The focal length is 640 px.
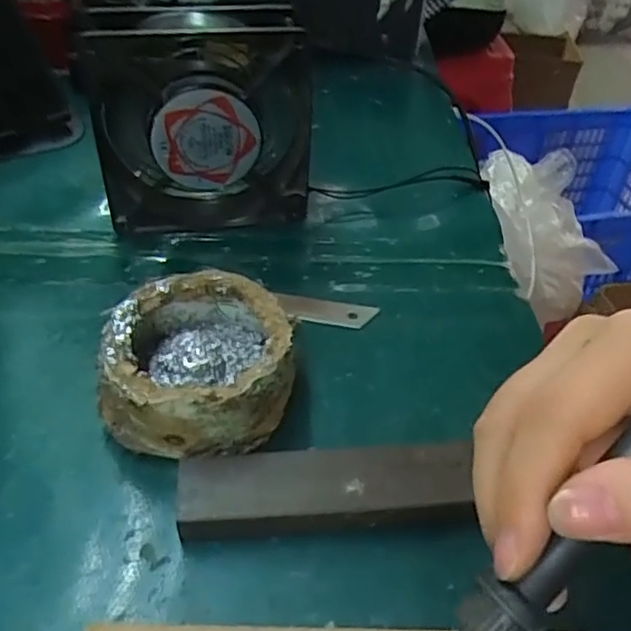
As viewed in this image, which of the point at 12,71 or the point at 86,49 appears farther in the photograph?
the point at 12,71

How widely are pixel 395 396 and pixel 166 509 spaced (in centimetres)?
11.9

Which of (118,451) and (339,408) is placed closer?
(118,451)

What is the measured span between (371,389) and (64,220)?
22.5cm

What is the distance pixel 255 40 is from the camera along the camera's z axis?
13.23 inches

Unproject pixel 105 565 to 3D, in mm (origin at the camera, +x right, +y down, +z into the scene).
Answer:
(-79, 94, 241)

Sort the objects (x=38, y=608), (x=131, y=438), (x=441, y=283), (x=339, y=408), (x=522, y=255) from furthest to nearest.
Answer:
(x=522, y=255) → (x=441, y=283) → (x=339, y=408) → (x=131, y=438) → (x=38, y=608)

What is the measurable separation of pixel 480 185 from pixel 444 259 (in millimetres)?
96

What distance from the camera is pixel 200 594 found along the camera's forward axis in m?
0.234

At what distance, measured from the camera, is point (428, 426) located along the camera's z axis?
30.1 centimetres

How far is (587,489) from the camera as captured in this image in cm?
15.6

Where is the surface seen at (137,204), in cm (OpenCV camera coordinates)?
(-10.8, -6.7, 38.7)

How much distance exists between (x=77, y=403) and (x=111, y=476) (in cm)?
4.3

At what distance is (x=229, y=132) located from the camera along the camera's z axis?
1.185 ft

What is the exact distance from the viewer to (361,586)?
24.1 centimetres

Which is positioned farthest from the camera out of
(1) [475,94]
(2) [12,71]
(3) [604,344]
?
(1) [475,94]

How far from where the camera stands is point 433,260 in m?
0.387

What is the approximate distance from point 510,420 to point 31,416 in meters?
0.211

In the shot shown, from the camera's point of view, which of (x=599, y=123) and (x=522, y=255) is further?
(x=599, y=123)

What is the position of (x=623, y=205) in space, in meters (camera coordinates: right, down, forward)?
(0.689, -0.246, 1.431)

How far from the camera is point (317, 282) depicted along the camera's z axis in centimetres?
36.8

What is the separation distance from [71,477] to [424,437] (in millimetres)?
156

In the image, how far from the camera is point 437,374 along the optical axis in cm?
32.1
